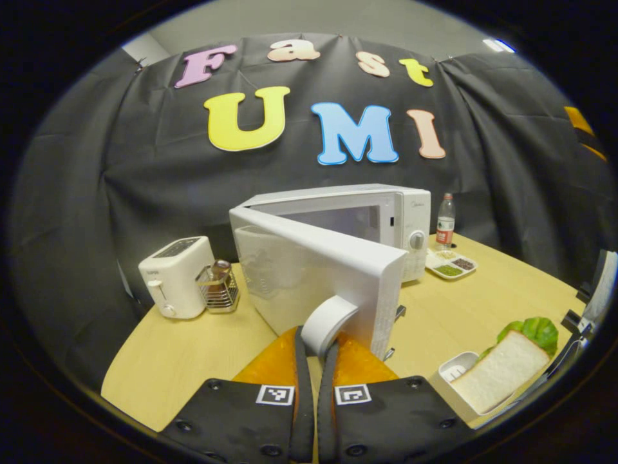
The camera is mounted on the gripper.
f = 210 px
Compare the depth of point (378, 104) and point (277, 284); which is closer to the camera?
point (277, 284)
please estimate depth for point (383, 285)
10.6 cm
How much extra depth does point (187, 335) have over point (213, 372)?
9.9 cm
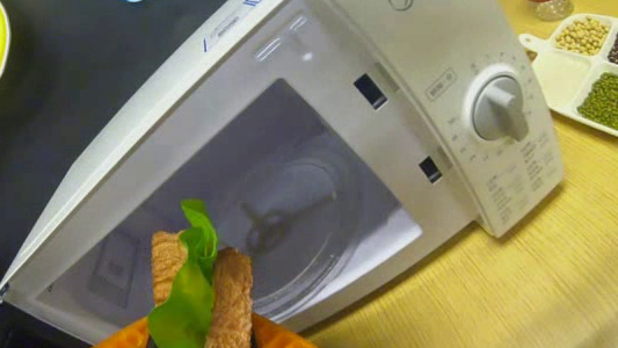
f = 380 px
Compare the depth of point (422, 174) and point (343, 64); which is closer to the camera?
point (343, 64)
please estimate depth for point (111, 29)
41.6 cm
How much extra depth does point (41, 278) have over point (246, 74)?
3.1 cm
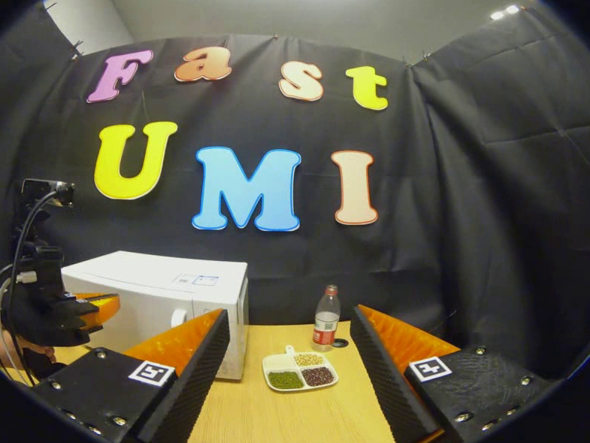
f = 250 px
please estimate depth for point (191, 133)
71.8 cm
